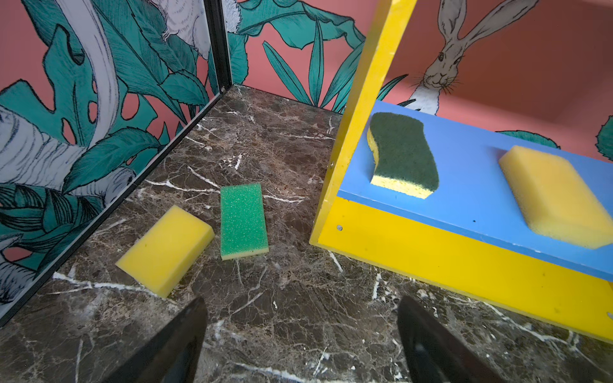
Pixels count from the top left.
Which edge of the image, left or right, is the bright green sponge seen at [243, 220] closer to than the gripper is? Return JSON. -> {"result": "left"}
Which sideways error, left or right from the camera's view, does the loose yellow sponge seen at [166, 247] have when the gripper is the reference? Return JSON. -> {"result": "left"}
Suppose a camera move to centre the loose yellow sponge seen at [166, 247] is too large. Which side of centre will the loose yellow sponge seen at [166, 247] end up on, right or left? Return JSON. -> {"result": "right"}
